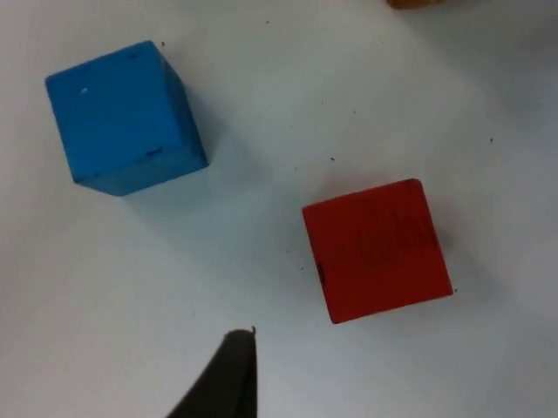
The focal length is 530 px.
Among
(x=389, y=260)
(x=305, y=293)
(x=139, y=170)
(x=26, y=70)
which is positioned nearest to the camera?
(x=389, y=260)

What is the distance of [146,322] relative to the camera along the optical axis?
265 mm

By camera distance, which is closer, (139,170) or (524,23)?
(139,170)

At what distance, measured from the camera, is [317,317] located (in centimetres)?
25.9

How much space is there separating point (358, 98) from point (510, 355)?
14.3 cm

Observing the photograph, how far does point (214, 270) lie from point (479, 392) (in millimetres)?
138

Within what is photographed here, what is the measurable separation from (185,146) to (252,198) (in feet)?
0.17

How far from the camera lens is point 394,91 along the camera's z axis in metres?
0.27

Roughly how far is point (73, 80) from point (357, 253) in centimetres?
14.0

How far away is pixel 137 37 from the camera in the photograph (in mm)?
278

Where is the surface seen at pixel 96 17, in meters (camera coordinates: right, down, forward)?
(-0.095, -0.108, 0.281)

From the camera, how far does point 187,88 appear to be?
0.899 feet

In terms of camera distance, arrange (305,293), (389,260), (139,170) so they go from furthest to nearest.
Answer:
(305,293) > (139,170) > (389,260)

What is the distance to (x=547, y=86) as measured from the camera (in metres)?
0.26

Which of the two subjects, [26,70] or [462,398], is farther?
[26,70]

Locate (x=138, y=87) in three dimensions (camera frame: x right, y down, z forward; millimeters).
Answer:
(-59, -58, 225)

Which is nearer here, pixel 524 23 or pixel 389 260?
pixel 389 260

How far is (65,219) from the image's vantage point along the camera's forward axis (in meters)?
0.27

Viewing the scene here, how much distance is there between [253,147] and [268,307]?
0.08 meters

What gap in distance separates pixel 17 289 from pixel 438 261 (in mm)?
206

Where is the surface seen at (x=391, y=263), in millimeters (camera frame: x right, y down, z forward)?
(45, 16, 210)

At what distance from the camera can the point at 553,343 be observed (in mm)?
249

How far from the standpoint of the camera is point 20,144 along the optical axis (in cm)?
27.8
